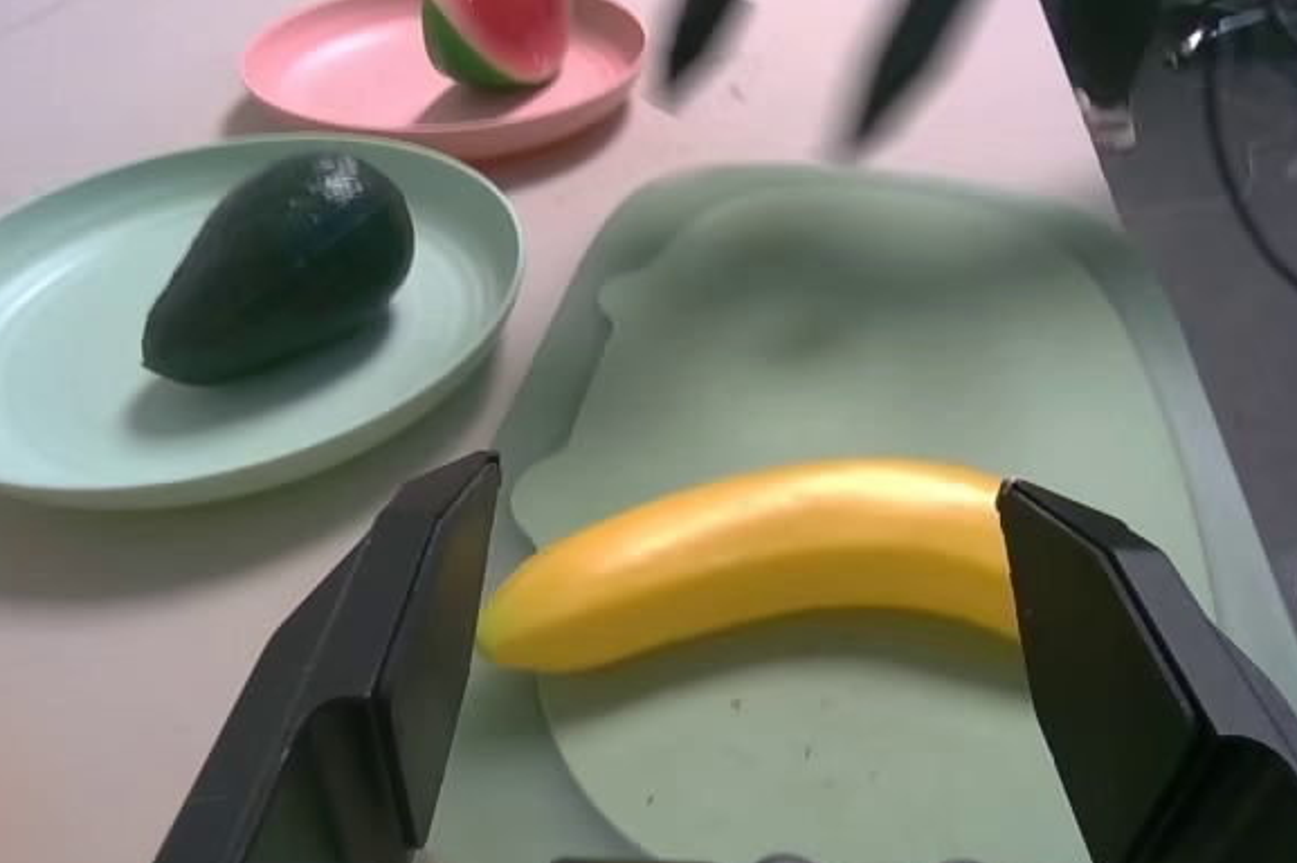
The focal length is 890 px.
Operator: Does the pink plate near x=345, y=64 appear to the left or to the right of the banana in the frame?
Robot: left
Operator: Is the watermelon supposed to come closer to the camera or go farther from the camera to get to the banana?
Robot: closer
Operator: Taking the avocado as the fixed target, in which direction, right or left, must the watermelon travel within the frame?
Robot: left
